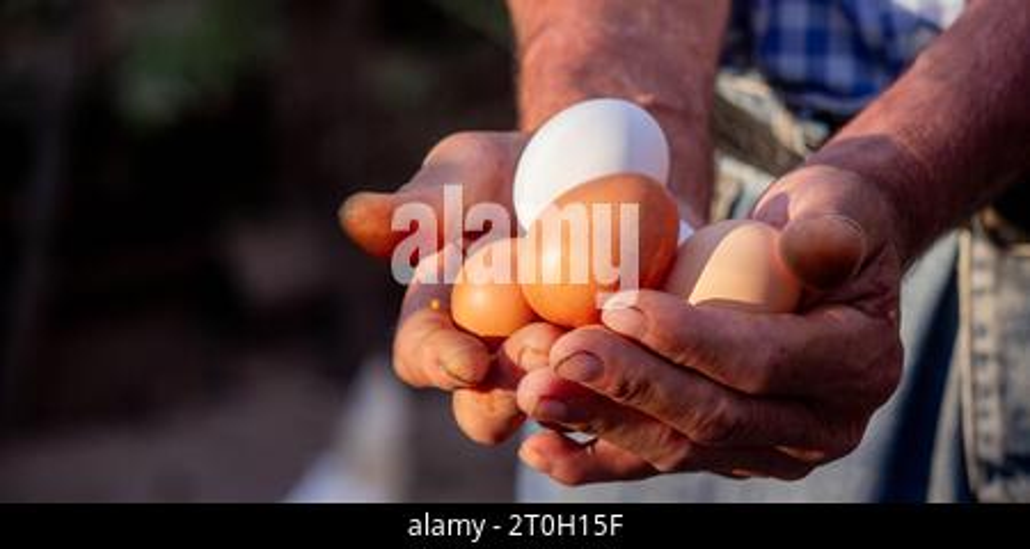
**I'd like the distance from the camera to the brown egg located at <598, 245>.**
706 millimeters.

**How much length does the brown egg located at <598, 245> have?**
53 millimeters.

